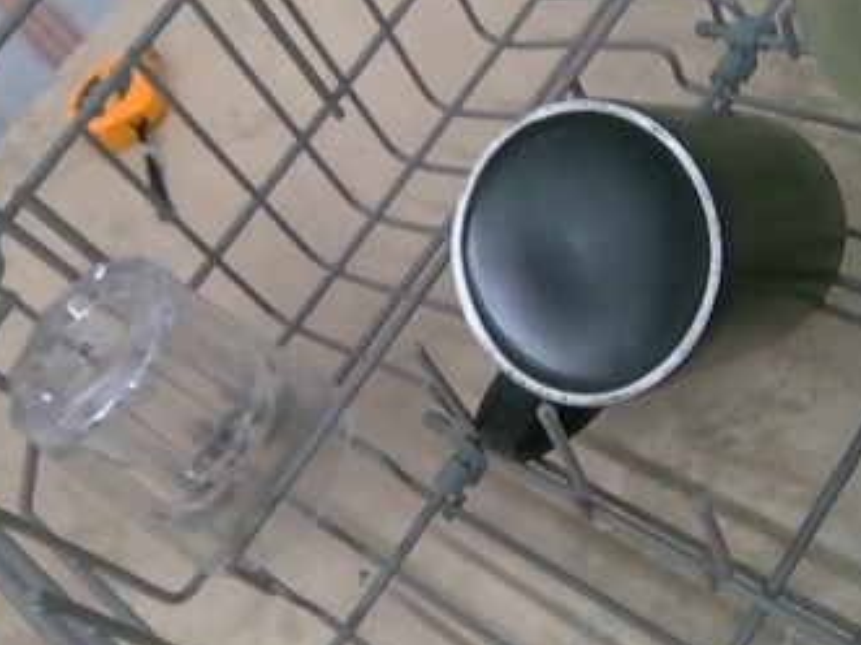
Does the base-up black cup located at (625, 230) come in narrower than 20 cm?
=> Yep.
Using the wrist camera's axes, express the position of the rack located at (635, 633) relative to the base-up black cup located at (625, 230) as left/right, up/down and forward/back distances. (Unit: centimeters)
=> 2.1 cm to the right, 12.2 cm down, 7.0 cm forward.
